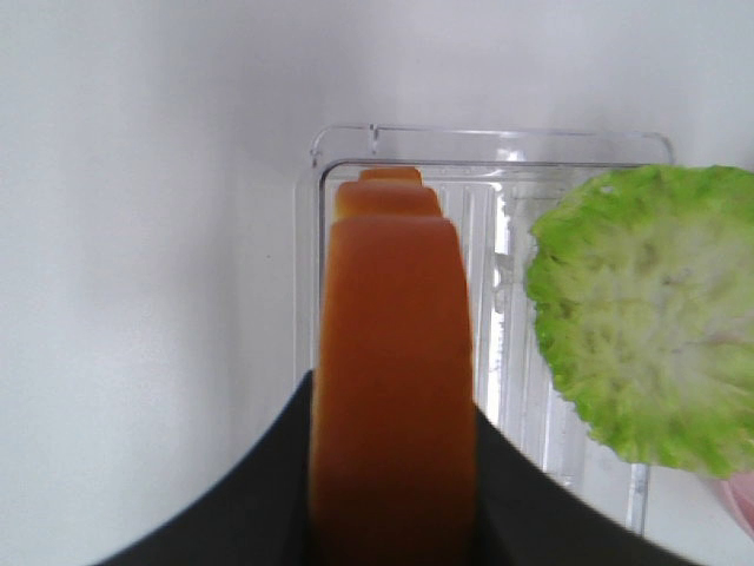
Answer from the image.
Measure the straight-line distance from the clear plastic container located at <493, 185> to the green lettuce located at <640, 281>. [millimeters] Roughly 70mm.
